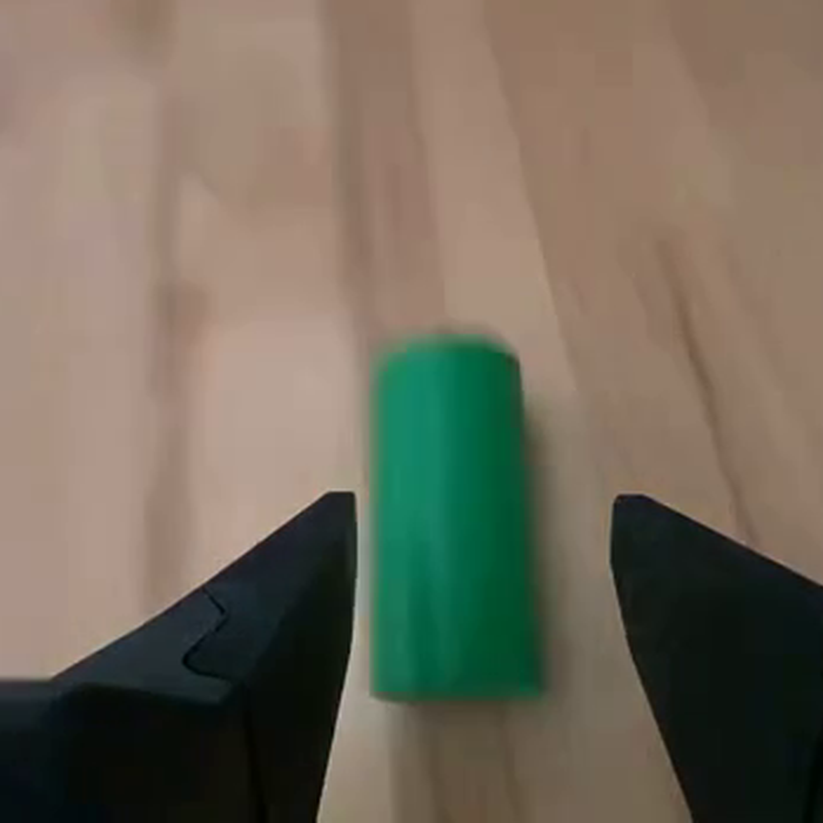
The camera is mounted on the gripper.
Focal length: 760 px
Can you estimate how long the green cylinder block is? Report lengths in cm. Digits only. 6.4
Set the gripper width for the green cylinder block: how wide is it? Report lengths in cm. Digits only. 2.9
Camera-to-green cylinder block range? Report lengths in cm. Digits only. 13.2
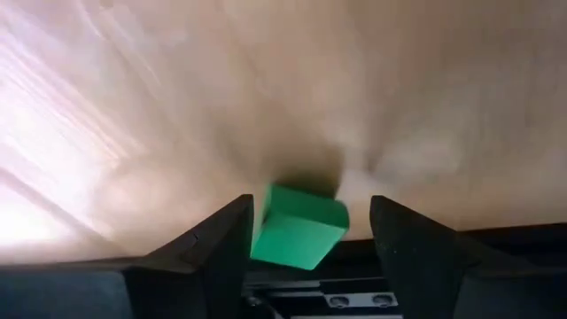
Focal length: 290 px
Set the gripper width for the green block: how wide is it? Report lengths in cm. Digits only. 3.0
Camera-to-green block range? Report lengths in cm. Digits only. 10.7
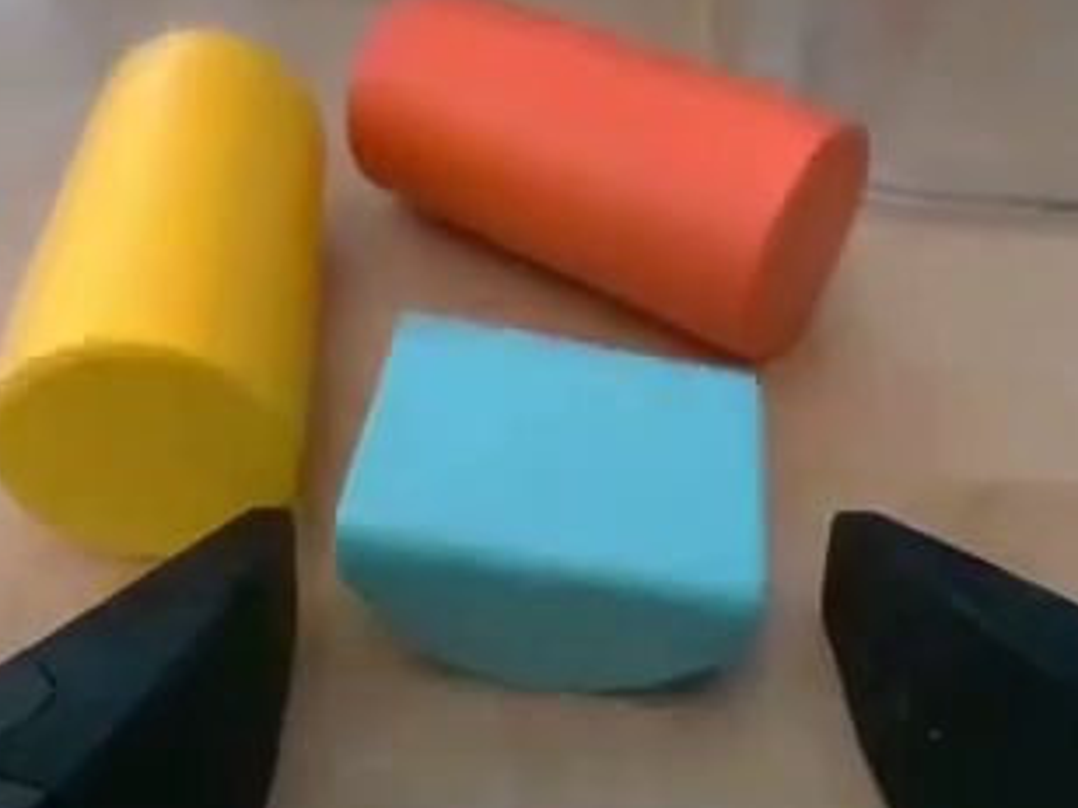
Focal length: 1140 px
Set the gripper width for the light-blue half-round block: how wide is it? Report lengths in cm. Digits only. 3.7
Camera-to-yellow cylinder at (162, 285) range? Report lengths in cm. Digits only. 10.8
